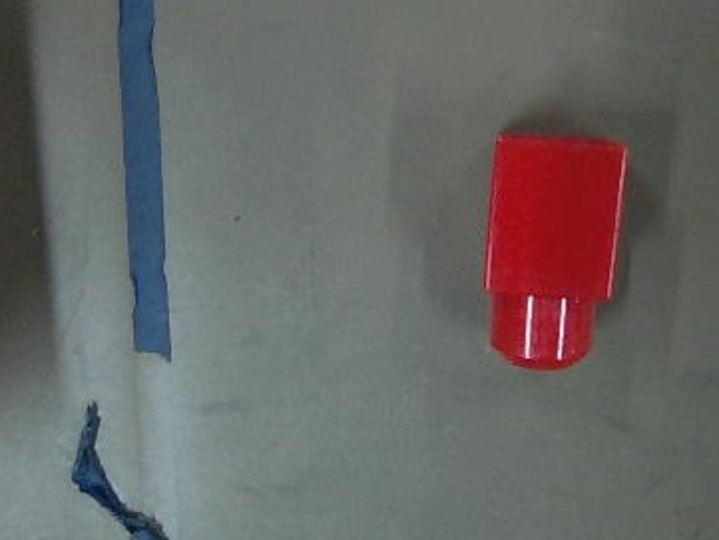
Which is the closer of the two, the spot at [419, 515] or the spot at [502, 144]?
Answer:
The spot at [502, 144].
How far into the scene is the spot at [504, 124], counting from the camera?
Answer:
242 millimeters.
How far from the camera would you say the spot at [273, 453] is?
Answer:
268 millimeters.
What's the camera's distance to the spot at [421, 152]?
Answer:
247 millimeters.
The spot at [477, 178] is how far from the camera?
Answer:
246 millimeters.
Give the depth of the spot at [630, 465] relative to the camera.
Answer:
254 millimeters.
